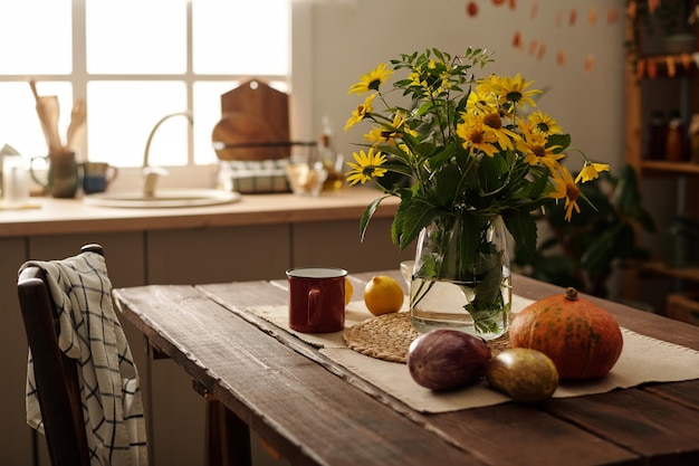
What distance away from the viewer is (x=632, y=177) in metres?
4.06

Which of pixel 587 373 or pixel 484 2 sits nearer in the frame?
pixel 587 373

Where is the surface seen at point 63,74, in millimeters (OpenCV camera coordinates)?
(-1021, -565, 3637)

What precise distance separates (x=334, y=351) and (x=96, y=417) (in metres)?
0.44

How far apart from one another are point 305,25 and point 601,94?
4.54 ft

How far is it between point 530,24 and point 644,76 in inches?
21.5

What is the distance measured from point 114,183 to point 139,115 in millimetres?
281

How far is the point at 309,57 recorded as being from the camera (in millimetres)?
3881

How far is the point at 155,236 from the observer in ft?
10.1

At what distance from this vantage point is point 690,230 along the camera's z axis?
164 inches

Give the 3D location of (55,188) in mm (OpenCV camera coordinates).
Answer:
(-997, -151, 3457)

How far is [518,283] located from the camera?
91.7 inches

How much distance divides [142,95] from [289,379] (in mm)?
2478

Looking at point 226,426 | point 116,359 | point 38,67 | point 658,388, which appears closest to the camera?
point 658,388

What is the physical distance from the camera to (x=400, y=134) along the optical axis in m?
1.68

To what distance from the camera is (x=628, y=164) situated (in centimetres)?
417

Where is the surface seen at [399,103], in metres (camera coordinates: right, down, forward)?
(0.20, -0.52, 4.07)

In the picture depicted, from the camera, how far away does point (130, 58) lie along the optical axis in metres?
3.74

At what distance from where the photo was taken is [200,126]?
3.87 metres

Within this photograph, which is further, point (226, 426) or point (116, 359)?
point (226, 426)

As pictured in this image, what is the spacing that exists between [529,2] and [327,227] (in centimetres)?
156

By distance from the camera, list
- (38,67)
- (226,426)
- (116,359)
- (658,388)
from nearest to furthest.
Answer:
(658,388)
(116,359)
(226,426)
(38,67)

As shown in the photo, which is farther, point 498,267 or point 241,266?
point 241,266
